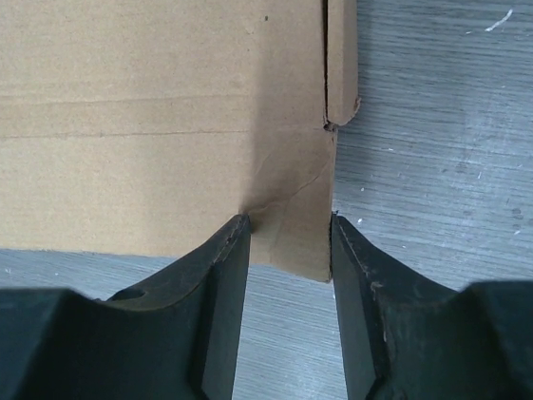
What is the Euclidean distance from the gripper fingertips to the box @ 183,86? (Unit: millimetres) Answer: Estimated at 65 mm.
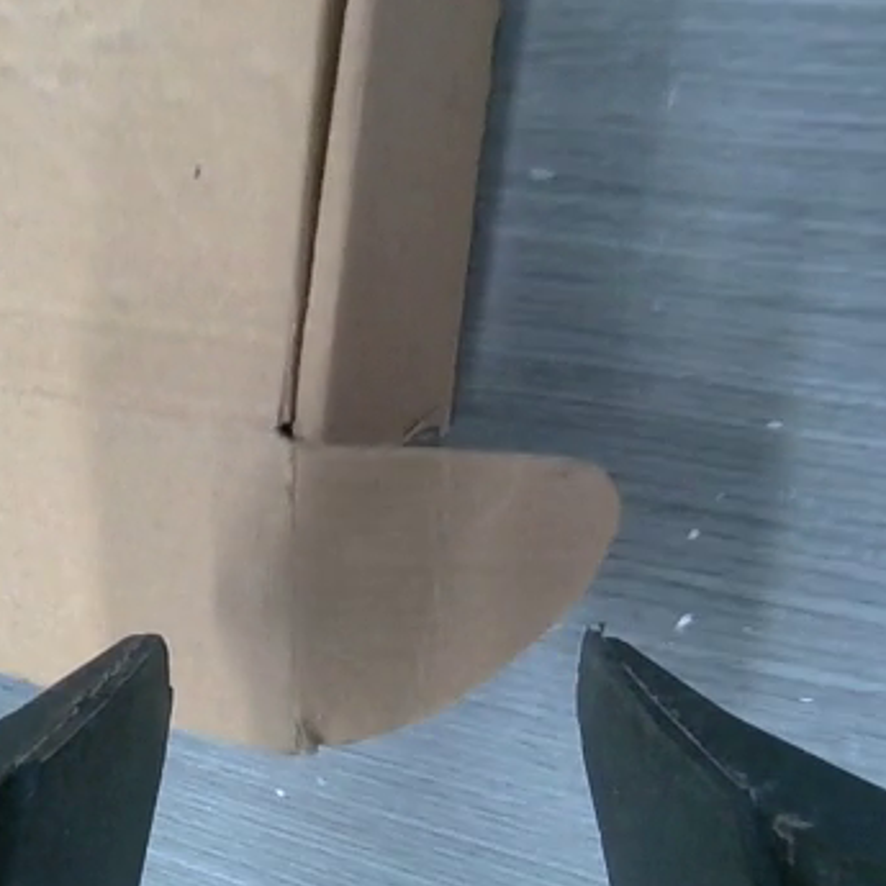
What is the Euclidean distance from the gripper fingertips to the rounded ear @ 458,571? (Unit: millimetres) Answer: Estimated at 22 mm.
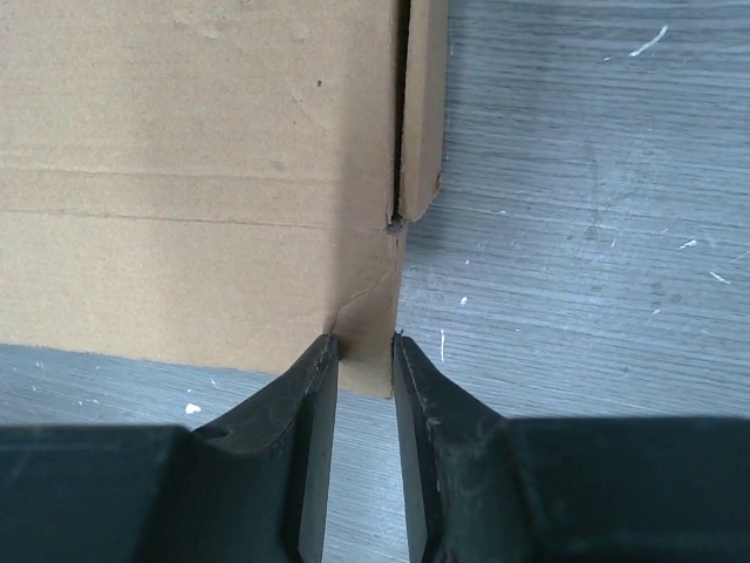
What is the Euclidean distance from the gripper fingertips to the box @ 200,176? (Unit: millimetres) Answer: Estimated at 71 mm.
